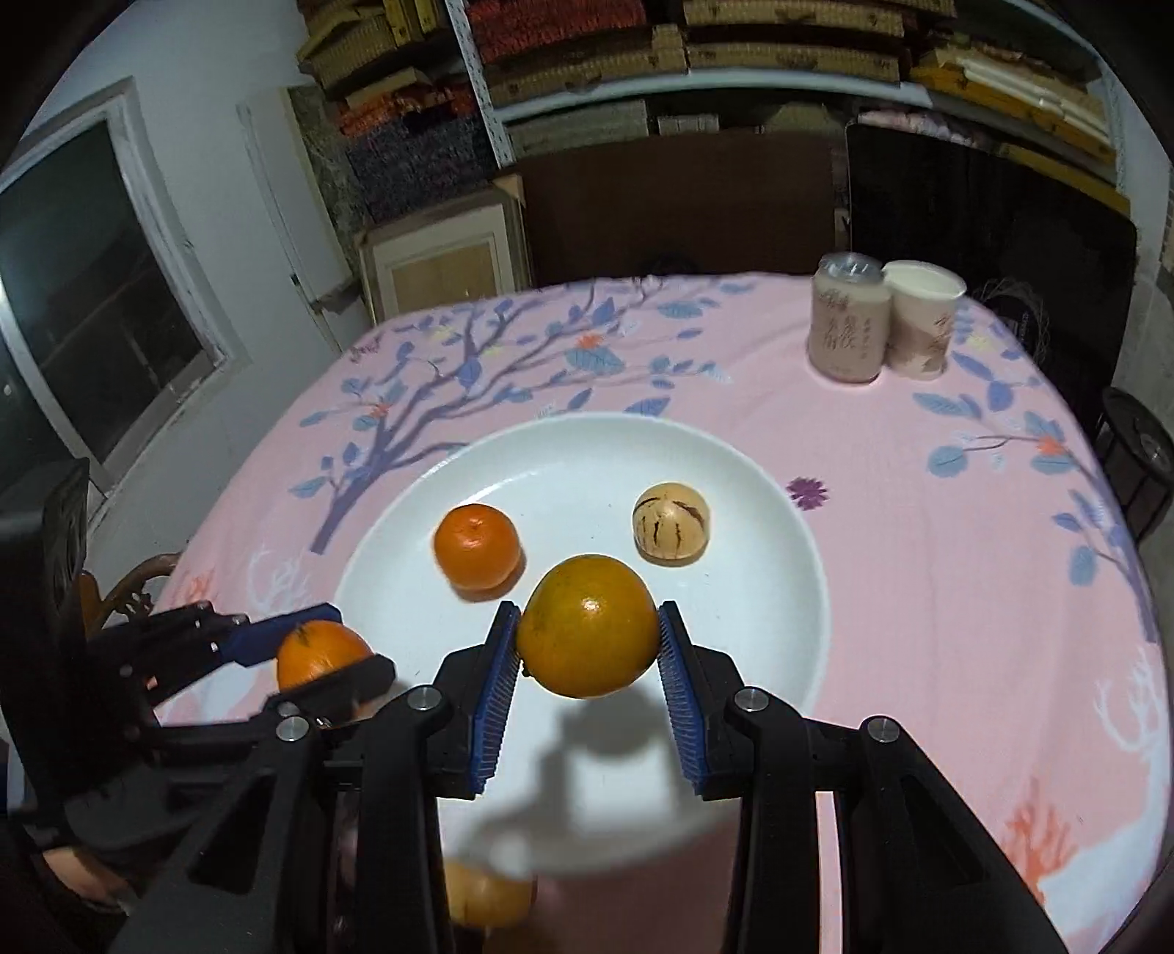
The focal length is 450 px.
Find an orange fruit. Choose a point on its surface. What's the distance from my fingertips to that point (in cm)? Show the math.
Where the fingertips would meet: pixel (594, 625), depth ~ 12.9 cm
Orange fruit: pixel (588, 630), depth ~ 10.3 cm
Forward = object depth - fingertip depth = 10.3 - 12.9 = -2.6 cm
Right of the fingertips ~ -0.1 cm
Down from the fingertips ~ -0.6 cm
Distance = sqrt(forward**2 + right**2 + down**2) = sqrt((-2.6)**2 + (-0.1)**2 + (-0.6)**2) = 2.7 cm
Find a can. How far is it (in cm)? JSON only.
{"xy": [850, 299], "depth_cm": 26.4}
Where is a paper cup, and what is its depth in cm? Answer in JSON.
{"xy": [927, 293], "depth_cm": 24.2}
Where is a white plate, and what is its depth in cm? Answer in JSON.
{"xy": [588, 789], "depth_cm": 16.8}
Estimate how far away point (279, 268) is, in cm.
104.9
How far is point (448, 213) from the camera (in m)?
1.12
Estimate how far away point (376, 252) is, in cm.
123.9
